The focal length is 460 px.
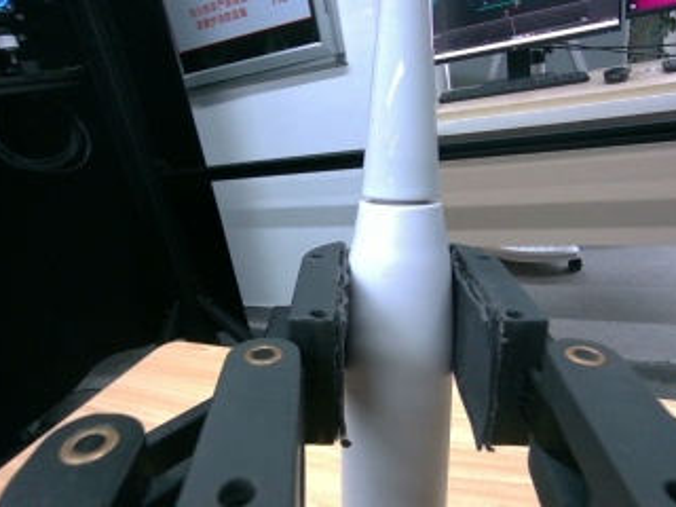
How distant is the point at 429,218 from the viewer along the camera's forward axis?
0.093 meters

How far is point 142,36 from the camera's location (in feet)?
4.463

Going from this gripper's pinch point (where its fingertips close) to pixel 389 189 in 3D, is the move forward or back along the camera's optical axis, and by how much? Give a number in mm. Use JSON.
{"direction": "back", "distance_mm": 19}

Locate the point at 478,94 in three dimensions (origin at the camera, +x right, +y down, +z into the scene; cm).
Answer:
(42.5, -48.1, 136.6)

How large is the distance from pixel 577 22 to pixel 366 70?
1.898 ft

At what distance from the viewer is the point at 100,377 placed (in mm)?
1484

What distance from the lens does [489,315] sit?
3.07 inches

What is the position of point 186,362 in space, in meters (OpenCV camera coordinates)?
(-0.187, 0.135, 0.575)

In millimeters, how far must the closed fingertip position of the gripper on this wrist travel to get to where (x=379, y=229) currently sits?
23

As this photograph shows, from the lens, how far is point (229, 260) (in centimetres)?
168.7

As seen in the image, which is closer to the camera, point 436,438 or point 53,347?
point 436,438

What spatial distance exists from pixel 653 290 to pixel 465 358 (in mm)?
1651

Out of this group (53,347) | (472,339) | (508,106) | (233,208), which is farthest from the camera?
(233,208)

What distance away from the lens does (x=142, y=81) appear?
1395 mm

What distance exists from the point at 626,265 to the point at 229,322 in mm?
1423

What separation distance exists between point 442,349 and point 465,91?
4.886 ft

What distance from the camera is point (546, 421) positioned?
2.75 inches

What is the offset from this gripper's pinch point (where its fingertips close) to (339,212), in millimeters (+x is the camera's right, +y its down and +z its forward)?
(-8, -143, 1391)

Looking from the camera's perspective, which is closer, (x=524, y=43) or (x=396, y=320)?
(x=396, y=320)

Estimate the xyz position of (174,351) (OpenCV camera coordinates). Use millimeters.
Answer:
(-212, 128, 603)

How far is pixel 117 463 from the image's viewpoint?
0.055 m

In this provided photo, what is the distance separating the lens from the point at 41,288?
4.301 ft

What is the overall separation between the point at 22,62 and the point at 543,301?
1692 mm

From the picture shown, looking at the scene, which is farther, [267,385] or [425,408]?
[425,408]

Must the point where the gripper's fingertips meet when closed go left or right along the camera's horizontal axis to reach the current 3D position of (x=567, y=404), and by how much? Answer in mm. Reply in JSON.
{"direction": "right", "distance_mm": 19}

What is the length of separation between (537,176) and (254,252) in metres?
1.021

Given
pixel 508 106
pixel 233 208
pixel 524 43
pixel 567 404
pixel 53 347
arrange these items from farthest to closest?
1. pixel 233 208
2. pixel 53 347
3. pixel 524 43
4. pixel 508 106
5. pixel 567 404
